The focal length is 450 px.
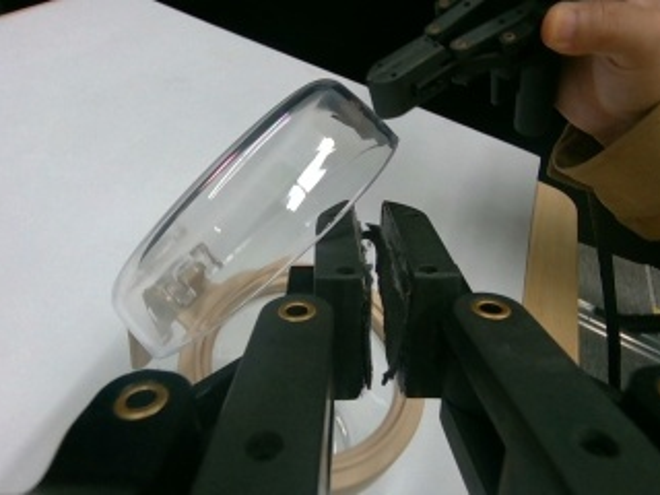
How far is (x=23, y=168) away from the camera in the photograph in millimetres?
296

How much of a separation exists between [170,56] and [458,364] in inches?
17.67

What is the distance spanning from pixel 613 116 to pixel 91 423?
0.948ft

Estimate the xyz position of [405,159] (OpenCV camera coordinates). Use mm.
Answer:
(68, -80, 406)

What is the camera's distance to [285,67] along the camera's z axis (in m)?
0.474

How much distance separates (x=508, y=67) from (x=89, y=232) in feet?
0.848

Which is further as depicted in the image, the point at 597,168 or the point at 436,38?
the point at 597,168

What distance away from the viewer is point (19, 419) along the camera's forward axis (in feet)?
0.648

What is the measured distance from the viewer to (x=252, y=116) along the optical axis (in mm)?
396

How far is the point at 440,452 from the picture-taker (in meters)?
0.229

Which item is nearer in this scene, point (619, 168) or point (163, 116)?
point (619, 168)

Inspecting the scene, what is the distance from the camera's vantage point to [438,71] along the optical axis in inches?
9.03

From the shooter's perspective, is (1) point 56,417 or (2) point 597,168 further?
(2) point 597,168

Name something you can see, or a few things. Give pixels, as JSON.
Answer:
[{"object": "lid", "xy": [250, 217]}, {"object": "ring", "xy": [229, 310]}]

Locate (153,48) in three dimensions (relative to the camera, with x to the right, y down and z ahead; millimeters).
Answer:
(-172, -194, 437)

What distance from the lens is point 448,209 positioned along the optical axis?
1.215 feet

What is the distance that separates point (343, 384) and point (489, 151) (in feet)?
1.374

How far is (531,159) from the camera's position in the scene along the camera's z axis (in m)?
0.459
